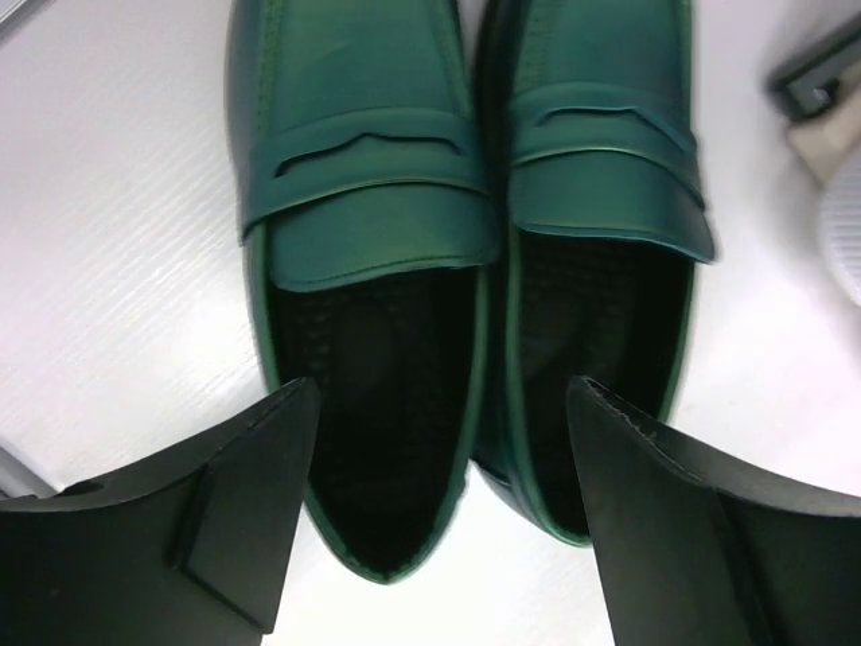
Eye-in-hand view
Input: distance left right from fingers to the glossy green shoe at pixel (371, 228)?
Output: 2.3 cm left, roughly.
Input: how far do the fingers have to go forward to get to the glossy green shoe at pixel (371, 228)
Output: Close to 5.2 cm.
